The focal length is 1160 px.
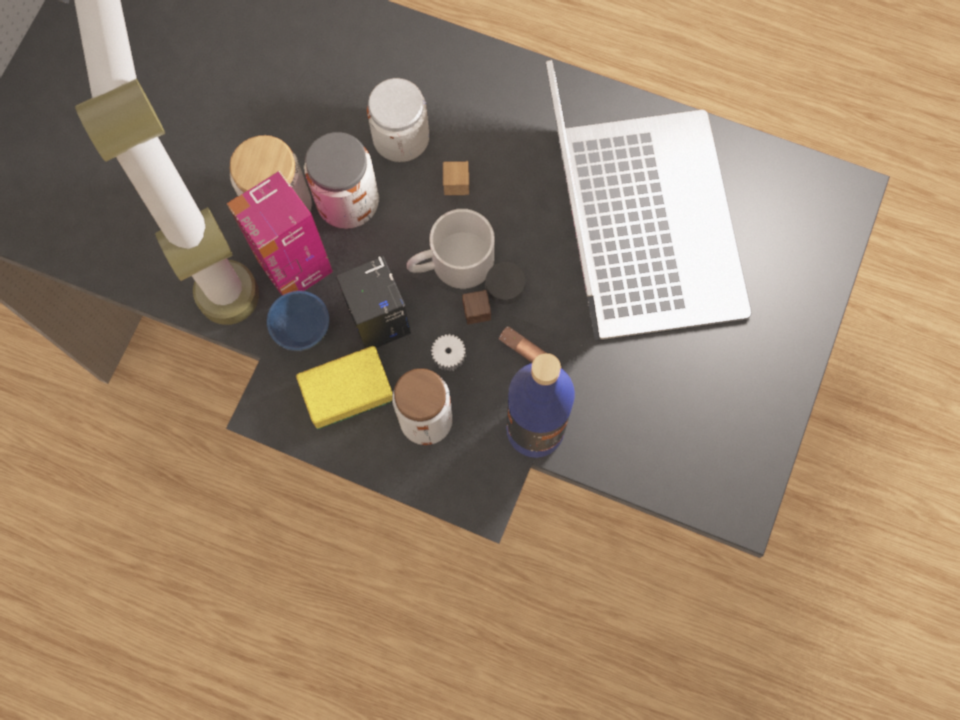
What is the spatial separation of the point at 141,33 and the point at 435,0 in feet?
3.638

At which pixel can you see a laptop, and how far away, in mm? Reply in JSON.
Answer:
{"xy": [651, 223], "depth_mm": 1578}

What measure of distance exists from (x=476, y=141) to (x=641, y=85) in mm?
1077

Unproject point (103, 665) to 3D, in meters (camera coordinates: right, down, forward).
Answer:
(-0.736, 0.597, 2.259)

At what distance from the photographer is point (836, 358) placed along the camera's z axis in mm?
2416

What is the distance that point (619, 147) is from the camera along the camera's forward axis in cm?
161.1

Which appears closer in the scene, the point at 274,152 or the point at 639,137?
the point at 274,152

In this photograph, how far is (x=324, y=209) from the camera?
1.544m

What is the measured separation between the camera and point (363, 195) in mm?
1516

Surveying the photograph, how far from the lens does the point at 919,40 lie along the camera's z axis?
2618 mm

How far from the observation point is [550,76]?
1433 mm

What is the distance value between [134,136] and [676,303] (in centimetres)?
72.8

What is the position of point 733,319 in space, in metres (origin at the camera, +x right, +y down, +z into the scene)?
(0.338, -0.054, 1.542)

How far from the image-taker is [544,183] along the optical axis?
1610mm

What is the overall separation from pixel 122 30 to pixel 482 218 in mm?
500

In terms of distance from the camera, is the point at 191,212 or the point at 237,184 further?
the point at 237,184

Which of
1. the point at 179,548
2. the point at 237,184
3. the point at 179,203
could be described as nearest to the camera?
the point at 179,203

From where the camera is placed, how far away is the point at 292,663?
2.257m

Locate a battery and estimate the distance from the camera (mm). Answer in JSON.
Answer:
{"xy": [520, 344], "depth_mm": 1522}
